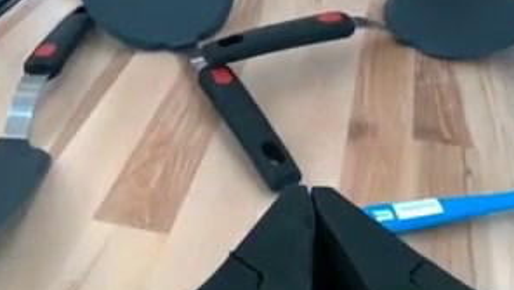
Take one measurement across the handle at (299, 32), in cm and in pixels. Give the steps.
Real span ≈ 11.6 cm
Opposite edges: (204, 54), (353, 20)
Span in the image = √((353 - 204)² + (54 - 20)²) = 153 px
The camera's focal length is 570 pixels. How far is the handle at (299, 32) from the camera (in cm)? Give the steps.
Depth = focal length · real span / span in the image = 570 · 11.6 / 153 = 43.2 cm
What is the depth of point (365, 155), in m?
0.36
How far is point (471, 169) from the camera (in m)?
0.36
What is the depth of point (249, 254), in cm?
7.4
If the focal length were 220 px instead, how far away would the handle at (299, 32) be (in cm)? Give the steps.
Depth = focal length · real span / span in the image = 220 · 11.6 / 153 = 16.7 cm
